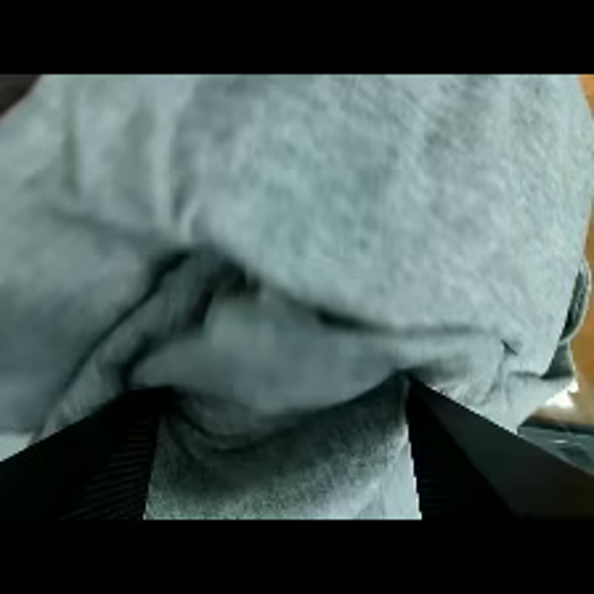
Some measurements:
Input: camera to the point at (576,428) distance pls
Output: The camera is 34.5 centimeters from the point at (576,428).
